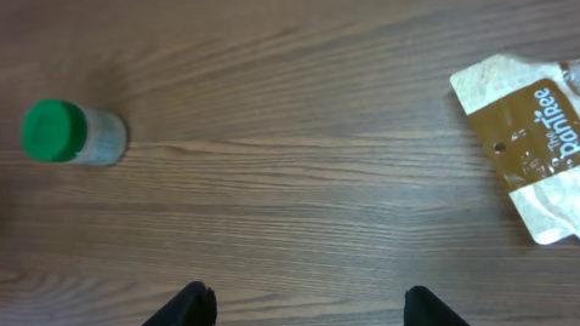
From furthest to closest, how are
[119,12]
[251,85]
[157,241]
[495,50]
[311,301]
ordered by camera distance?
[119,12] > [157,241] > [251,85] > [311,301] > [495,50]

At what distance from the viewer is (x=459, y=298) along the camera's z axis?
34.5cm

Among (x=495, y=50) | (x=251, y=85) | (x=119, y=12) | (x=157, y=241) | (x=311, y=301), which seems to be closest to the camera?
(x=495, y=50)

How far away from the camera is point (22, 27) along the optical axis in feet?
1.892

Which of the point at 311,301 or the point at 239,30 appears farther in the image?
the point at 239,30

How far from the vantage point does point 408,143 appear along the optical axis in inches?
14.63

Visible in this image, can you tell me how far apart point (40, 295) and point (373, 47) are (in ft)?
1.681

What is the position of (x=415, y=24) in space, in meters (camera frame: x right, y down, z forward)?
(0.124, -0.136, 0.378)

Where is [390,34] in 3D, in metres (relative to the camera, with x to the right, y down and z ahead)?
(0.101, -0.129, 0.386)

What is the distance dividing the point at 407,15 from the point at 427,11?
0.78 inches

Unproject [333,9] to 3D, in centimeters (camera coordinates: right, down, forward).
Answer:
(4.6, -16.2, 41.1)

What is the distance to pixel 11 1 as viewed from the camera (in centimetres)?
58.9

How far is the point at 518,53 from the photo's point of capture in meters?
0.342

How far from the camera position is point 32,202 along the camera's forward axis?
54.2 cm

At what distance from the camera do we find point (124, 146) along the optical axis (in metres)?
0.485

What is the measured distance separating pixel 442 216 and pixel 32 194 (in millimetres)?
517

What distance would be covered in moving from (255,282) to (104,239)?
0.206 meters

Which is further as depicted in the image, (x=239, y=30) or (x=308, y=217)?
(x=239, y=30)

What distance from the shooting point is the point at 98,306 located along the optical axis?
1.609 ft

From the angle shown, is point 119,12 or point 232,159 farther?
point 119,12

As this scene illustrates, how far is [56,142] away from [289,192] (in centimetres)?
24.4

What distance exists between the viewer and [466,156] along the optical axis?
0.352 meters

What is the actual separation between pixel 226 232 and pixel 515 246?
286 millimetres
